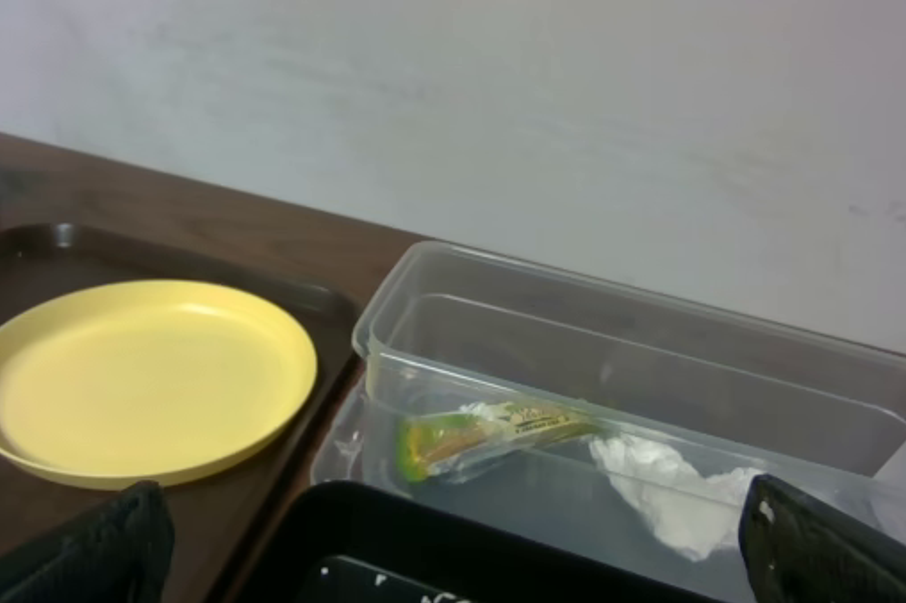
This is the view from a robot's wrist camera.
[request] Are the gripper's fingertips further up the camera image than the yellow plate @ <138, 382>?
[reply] no
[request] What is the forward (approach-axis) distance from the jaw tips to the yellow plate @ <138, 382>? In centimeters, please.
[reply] 22.4
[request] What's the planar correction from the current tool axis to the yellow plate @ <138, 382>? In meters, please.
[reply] 0.184 left, then 0.106 down
